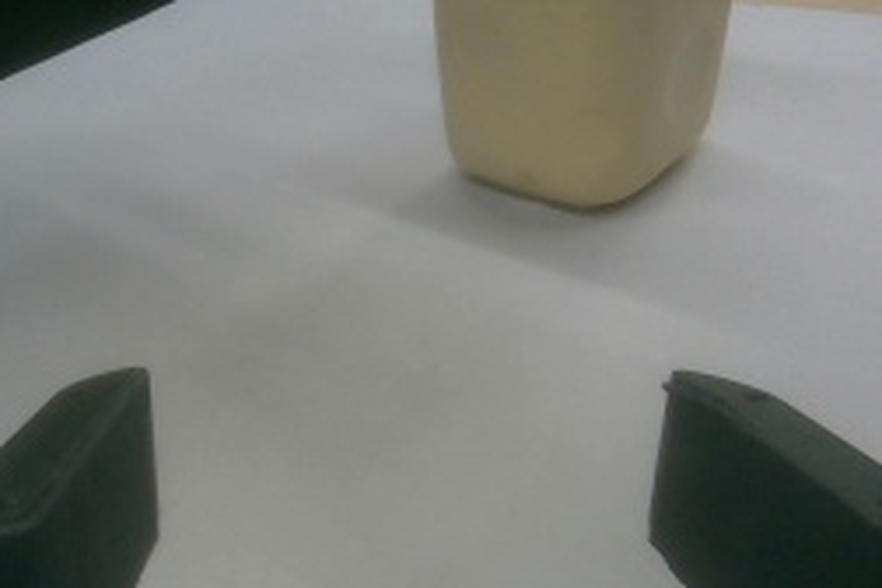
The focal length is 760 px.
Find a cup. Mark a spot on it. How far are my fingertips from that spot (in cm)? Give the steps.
Where the fingertips would meet: at (395, 408), depth: about 11.2 cm
Cup: at (579, 26), depth: about 23.2 cm
Forward = object depth - fingertip depth = 23.2 - 11.2 = 12.0 cm
Right of the fingertips: about 6.6 cm
Down from the fingertips: about -11.0 cm
Distance = sqrt(forward^2 + right^2 + down^2) = sqrt(12.0^2 + 6.6^2 + (-11.0)^2) = 17.6 cm
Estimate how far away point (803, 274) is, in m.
0.236
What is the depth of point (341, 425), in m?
0.220
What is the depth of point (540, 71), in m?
0.250
